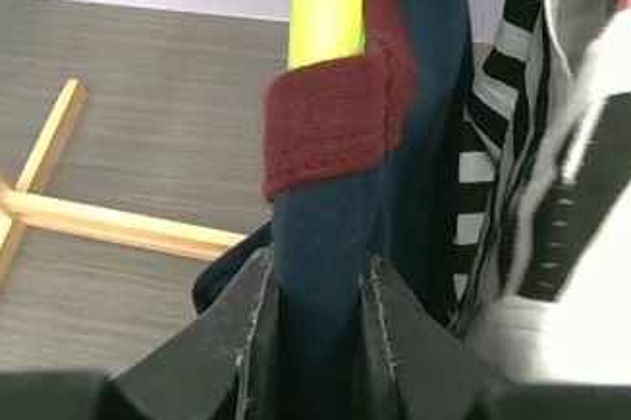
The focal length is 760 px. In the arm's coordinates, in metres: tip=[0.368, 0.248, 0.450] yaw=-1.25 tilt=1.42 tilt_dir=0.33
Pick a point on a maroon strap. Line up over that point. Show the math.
Maroon strap: at (332, 118)
Spot straight below the gripper: (324, 271)
Offset right in the image ~ 0.006 m
Offset up in the image ~ 0.004 m
Image right, in the arm's axes = (cos(yaw), sin(yaw)) = (cos(-1.25), sin(-1.25)) = (0.315, -0.949)
Image up, in the arm's axes = (-sin(yaw), cos(yaw)) = (0.949, 0.315)
Move = offset right * image right + offset up * image up = 0.006 * (0.315, -0.949) + 0.004 * (0.949, 0.315) = (0.006, -0.004) m
Target = tip + move = (0.368, 0.248) + (0.006, -0.004) = (0.374, 0.244) m
Distance to move = sqrt(0.006**2 + (-0.004)**2) = 0.007 m
Already lined up (within 0.02 m)? 0.007 < 0.02, so yes
